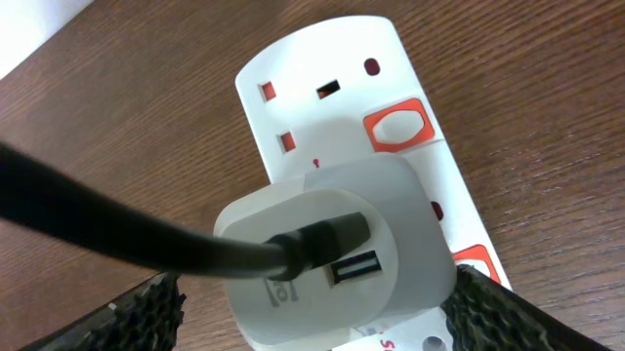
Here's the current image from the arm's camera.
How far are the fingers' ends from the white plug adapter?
0.5 inches
